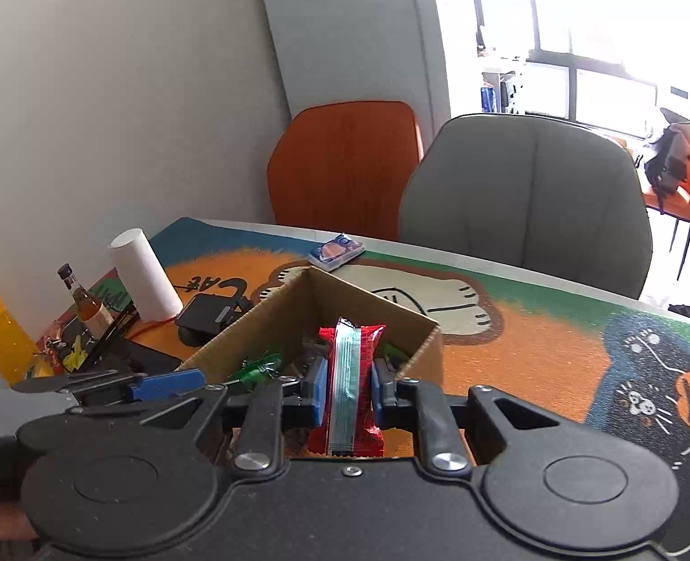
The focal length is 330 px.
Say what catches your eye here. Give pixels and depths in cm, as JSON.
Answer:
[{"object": "small blue packet", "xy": [335, 252], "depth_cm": 49.5}, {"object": "grey chair", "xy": [526, 189], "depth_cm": 52.0}, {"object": "orange chair", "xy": [342, 168], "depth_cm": 85.1}, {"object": "red snack bar", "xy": [347, 383], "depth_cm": 12.0}, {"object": "white roll", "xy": [145, 273], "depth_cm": 41.4}, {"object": "bottle", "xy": [83, 298], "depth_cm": 42.0}]

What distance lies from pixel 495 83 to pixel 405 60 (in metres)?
0.868

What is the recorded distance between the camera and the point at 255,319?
299 millimetres

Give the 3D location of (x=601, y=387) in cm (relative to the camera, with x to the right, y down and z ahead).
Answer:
(26.1, 10.8, 25.5)

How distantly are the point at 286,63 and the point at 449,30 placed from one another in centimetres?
48.8

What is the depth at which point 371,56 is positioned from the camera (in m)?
0.729

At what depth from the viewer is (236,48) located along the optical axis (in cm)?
75.9

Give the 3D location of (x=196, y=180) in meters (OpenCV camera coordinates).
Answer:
(-0.398, -0.269, 0.810)

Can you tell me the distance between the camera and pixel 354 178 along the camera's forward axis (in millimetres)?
847

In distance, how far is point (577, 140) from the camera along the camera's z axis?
0.435 m

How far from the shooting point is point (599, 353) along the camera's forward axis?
285 millimetres

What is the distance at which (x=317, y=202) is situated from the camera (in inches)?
36.05

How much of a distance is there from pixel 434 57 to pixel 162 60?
0.668m

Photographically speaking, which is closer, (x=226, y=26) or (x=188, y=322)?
(x=188, y=322)

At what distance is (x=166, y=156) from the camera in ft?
2.354

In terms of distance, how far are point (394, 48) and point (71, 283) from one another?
85.2 centimetres

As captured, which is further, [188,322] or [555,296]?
[188,322]

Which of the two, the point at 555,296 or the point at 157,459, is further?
the point at 555,296
